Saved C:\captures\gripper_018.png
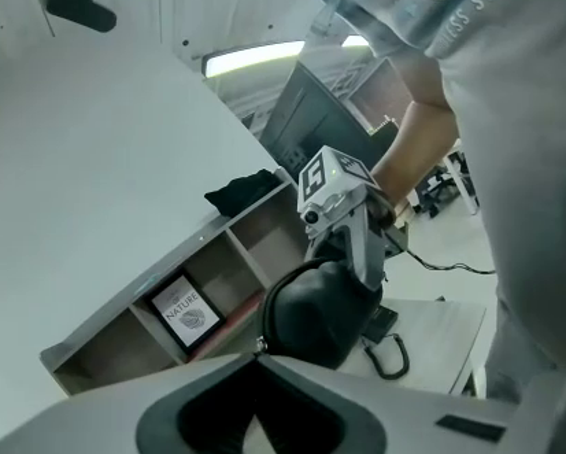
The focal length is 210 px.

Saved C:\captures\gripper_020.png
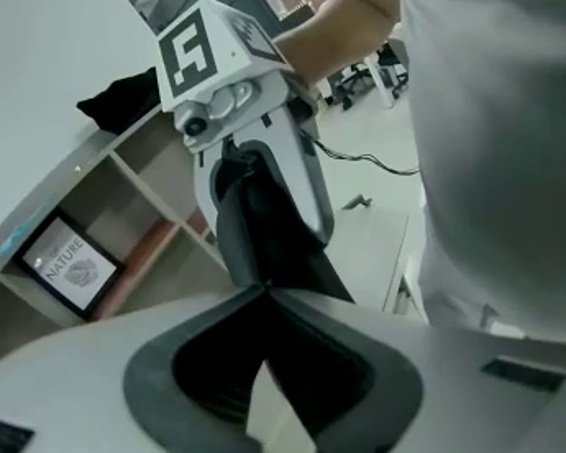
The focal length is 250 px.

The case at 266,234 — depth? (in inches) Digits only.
6

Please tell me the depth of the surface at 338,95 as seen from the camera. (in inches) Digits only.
108

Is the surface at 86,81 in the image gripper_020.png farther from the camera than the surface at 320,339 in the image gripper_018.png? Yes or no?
yes

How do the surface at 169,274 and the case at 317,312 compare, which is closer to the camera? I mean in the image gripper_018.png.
case at 317,312

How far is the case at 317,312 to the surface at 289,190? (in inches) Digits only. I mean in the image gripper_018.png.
21

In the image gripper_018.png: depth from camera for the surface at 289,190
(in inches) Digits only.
26

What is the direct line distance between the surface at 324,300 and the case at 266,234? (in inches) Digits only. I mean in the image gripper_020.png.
2

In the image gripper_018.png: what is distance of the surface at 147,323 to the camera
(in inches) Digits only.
15

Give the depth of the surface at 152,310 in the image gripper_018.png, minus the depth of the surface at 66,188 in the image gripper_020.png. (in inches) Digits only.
5

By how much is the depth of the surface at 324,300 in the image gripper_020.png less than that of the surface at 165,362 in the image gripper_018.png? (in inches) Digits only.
14

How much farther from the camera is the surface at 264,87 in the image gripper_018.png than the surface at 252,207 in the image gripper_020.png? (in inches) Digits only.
102

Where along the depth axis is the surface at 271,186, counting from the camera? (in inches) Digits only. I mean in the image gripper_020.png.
7

